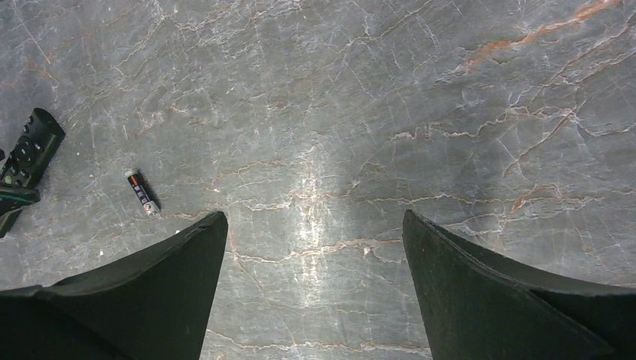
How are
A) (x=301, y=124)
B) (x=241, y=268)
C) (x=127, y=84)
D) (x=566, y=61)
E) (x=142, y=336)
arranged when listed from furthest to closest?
(x=127, y=84) > (x=241, y=268) > (x=301, y=124) > (x=566, y=61) > (x=142, y=336)

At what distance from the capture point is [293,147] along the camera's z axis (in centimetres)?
22.8

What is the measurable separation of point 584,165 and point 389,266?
0.400 ft

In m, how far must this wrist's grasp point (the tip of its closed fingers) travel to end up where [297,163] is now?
0.085

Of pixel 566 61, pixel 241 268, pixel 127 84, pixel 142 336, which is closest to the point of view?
pixel 142 336

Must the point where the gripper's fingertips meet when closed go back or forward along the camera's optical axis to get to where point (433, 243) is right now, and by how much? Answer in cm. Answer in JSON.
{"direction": "back", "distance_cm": 3.9}

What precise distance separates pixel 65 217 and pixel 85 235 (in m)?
0.032

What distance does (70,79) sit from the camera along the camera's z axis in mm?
302

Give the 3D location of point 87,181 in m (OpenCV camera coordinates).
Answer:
(-0.217, 0.001, 0.305)

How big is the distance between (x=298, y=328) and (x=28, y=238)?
1.036 feet

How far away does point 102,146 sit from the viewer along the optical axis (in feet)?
0.965

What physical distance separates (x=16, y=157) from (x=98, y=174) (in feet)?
0.312

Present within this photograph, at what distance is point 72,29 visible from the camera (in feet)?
0.972

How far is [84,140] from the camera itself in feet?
0.990

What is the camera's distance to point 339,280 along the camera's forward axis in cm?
22.4

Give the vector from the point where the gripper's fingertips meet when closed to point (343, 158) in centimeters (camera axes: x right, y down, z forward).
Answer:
(1.9, -3.2, 6.7)

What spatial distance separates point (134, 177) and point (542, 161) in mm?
295

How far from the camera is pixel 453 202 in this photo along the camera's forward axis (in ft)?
0.640

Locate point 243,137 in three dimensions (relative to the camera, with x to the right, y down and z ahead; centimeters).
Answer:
(-5.4, -3.2, 24.2)

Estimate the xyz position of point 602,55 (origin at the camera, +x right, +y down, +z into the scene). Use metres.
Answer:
(0.147, -0.064, 0.165)

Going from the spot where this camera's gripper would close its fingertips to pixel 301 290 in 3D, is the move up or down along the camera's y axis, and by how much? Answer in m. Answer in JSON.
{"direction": "down", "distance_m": 0.063}

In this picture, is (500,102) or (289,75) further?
(289,75)

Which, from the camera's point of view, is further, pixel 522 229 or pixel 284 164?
pixel 284 164

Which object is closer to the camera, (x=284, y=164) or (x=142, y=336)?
(x=142, y=336)

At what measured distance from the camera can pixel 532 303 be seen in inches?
2.37

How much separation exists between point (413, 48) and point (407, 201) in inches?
3.70

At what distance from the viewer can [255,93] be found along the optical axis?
0.774 feet
